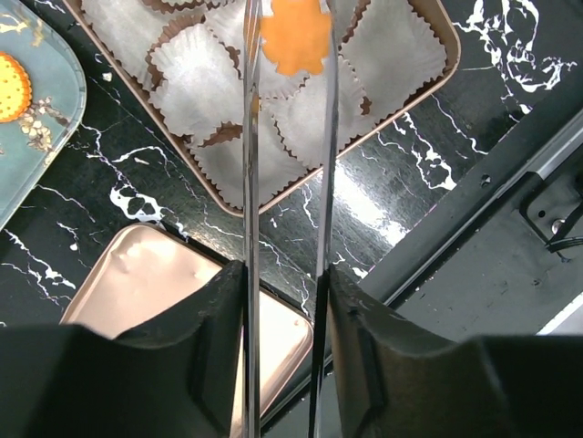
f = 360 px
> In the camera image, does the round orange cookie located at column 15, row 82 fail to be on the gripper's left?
No
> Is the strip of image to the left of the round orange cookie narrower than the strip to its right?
Yes
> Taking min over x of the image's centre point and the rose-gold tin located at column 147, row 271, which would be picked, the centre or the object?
The object
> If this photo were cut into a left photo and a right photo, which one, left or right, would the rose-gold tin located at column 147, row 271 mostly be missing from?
Right
